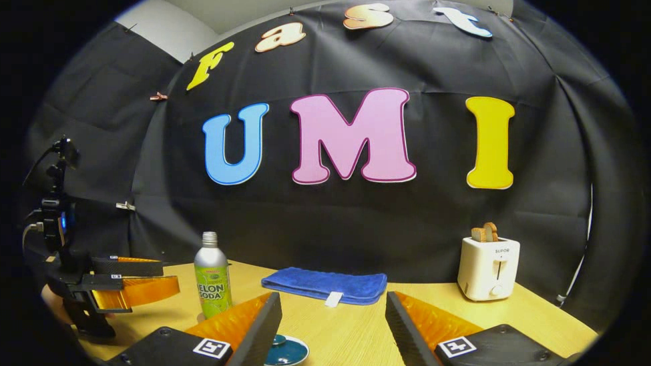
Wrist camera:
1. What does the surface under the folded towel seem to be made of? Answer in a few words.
Light-coloured wood
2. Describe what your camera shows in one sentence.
A fisheye view past two gripper fingers shows a light wooden table with a green-labelled bottle, a folded blue towel and a white toaster, in front of a black backdrop with colourful letters.
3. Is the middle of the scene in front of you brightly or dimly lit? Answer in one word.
Brightly
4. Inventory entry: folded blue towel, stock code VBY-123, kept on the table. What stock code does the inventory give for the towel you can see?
VBY-123
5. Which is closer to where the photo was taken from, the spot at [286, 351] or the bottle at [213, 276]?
The spot at [286, 351], I think.
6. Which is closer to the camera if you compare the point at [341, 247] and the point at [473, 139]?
It's the point at [473, 139].
